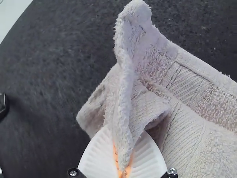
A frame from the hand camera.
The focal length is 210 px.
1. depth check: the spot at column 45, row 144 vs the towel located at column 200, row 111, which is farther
spot at column 45, row 144
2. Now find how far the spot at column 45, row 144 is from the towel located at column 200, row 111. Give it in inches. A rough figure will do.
6
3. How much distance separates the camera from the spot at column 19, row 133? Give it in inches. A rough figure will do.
9
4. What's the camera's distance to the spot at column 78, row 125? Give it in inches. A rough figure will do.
8
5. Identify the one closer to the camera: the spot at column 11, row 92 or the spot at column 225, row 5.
spot at column 225, row 5
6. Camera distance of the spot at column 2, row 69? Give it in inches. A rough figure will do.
11
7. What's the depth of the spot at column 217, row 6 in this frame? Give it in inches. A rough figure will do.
7
